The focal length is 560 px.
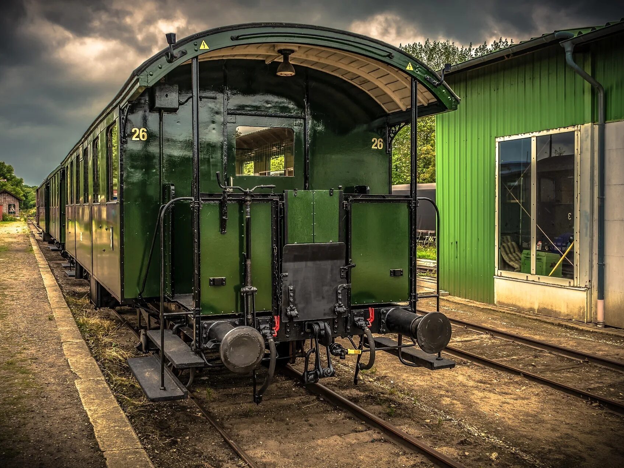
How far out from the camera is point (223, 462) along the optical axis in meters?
4.38

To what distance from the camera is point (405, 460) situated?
4.44 metres

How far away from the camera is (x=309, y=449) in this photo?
464 centimetres

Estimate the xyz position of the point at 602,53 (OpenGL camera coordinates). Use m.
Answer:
(4.89, 3.04, -9.47)

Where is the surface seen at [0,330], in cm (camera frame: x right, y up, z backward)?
(-484, -150, -855)

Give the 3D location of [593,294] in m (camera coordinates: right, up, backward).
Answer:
(4.83, -1.04, -9.64)

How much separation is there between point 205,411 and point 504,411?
2976 millimetres

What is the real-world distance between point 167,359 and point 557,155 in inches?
321

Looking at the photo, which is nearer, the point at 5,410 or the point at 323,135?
the point at 5,410

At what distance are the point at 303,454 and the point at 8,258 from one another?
1901 cm

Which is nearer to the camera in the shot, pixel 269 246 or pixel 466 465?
pixel 466 465

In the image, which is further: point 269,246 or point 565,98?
point 565,98

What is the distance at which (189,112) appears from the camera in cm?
621

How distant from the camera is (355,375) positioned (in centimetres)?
608

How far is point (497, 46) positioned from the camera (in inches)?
1681

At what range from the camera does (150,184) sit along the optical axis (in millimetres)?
6350

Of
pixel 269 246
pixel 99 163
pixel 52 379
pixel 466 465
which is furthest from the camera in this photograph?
pixel 99 163

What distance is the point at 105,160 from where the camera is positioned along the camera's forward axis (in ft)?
23.9

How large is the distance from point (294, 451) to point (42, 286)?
10.8m

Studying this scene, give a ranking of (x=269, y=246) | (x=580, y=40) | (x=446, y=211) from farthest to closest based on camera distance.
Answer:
(x=446, y=211)
(x=580, y=40)
(x=269, y=246)

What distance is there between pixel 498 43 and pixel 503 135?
3600 centimetres

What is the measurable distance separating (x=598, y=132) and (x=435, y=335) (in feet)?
20.3

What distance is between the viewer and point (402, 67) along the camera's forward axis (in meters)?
5.53
